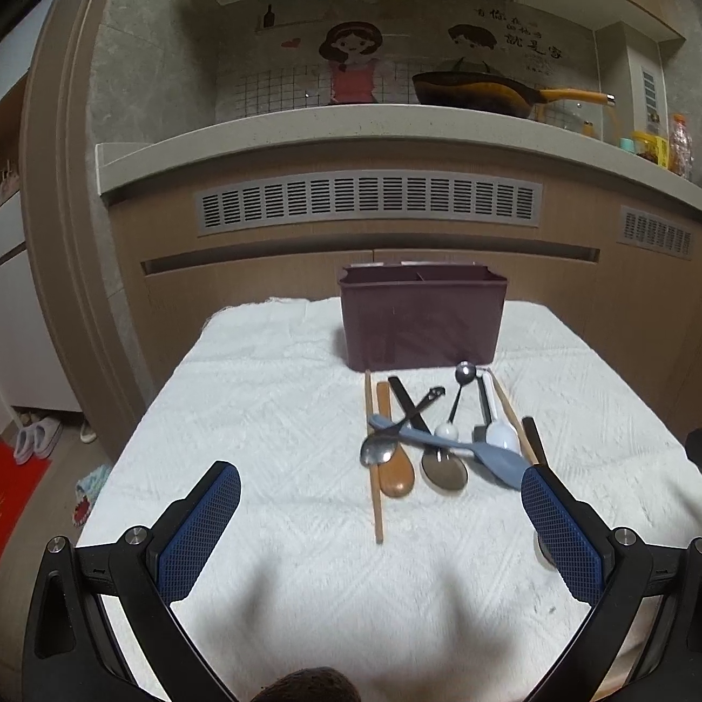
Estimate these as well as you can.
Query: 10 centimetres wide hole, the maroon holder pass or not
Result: No
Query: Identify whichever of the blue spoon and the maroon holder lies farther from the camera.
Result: The maroon holder
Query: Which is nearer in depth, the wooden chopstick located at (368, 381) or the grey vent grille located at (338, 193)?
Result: The wooden chopstick
